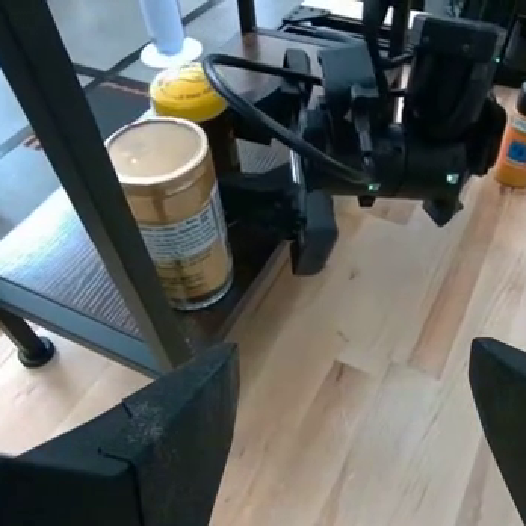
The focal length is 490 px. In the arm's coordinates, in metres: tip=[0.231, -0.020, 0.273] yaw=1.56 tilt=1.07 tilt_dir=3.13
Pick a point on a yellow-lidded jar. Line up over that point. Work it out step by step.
Yellow-lidded jar: at (185, 97)
Where the gripper would land: below the picture
Gap right in the picture ~ -0.084 m
Gap up in the picture ~ 0.222 m
Picture right, in the arm's axes = (cos(yaw), sin(yaw)) = (cos(1.56), sin(1.56)) = (0.011, 1.000)
Picture up, in the arm's axes = (-sin(yaw), cos(yaw)) = (-1.000, 0.011)
Move = gap right * picture right + gap up * picture up = -0.084 * (0.011, 1.000) + 0.222 * (-1.000, 0.011) = (-0.223, -0.082) m
Target = tip + move = (0.231, -0.020) + (-0.223, -0.082) = (0.008, -0.102) m
Length of the move = sqrt((-0.223)**2 + (-0.082)**2) = 0.238 m
Lined up before moving (within 0.02 m)? 0.238 >= 0.02, so no
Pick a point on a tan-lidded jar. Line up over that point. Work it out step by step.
Tan-lidded jar: at (157, 148)
Where the gripper would land: below the picture
Gap right in the picture ~ -0.091 m
Gap up in the picture ~ 0.168 m
Picture right, in the arm's axes = (cos(yaw), sin(yaw)) = (cos(1.56), sin(1.56)) = (0.011, 1.000)
Picture up, in the arm's axes = (-sin(yaw), cos(yaw)) = (-1.000, 0.011)
Move = gap right * picture right + gap up * picture up = -0.091 * (0.011, 1.000) + 0.168 * (-1.000, 0.011) = (-0.169, -0.089) m
Target = tip + move = (0.231, -0.020) + (-0.169, -0.089) = (0.062, -0.109) m
Length of the move = sqrt((-0.169)**2 + (-0.089)**2) = 0.191 m
Lined up before moving (within 0.02 m)? 0.191 >= 0.02, so no
